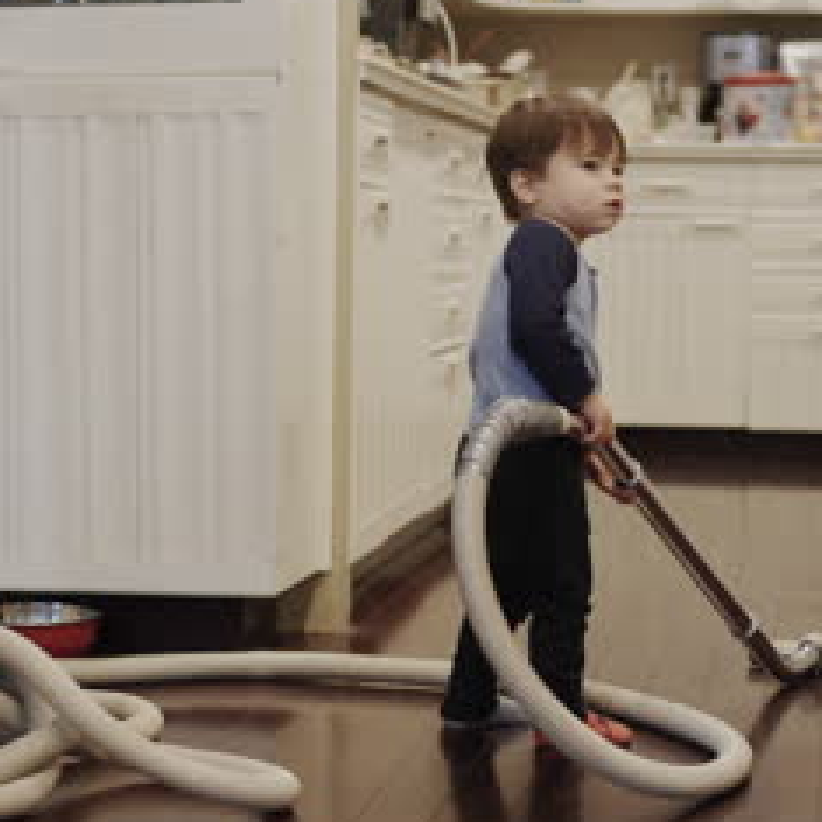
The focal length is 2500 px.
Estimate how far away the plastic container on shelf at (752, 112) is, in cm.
687.1
